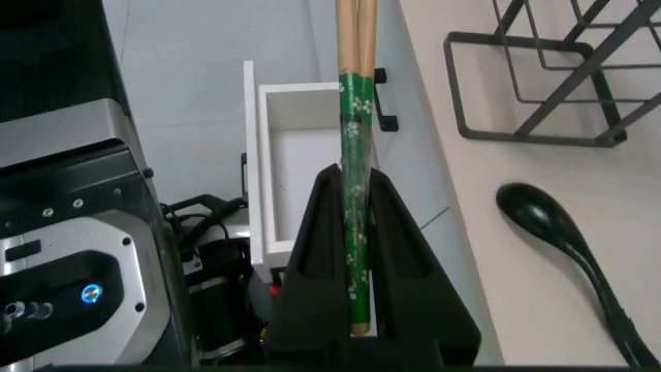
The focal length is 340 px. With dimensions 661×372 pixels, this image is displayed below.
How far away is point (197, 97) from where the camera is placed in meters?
1.22

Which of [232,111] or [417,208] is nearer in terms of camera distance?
[417,208]

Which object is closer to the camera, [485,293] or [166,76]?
[485,293]

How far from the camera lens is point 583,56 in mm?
338

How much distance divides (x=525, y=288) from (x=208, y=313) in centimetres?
70.9

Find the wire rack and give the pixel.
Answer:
(547, 83)

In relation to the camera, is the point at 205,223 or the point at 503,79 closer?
the point at 503,79

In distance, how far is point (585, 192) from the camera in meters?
0.28

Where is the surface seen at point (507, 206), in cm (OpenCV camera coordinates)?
(14.3, 1.4, 26.3)

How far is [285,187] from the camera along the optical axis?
28.16 inches

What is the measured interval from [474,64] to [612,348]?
25.7 centimetres

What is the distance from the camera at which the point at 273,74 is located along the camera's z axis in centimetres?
123.3

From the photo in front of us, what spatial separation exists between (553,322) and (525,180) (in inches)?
4.44

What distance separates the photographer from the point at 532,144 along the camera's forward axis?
29.7cm

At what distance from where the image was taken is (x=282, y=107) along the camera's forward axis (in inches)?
27.20

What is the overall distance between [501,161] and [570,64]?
14.6 cm

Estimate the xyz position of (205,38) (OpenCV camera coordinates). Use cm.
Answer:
(-48.4, -59.5, 132.2)

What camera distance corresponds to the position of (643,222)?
0.911 feet
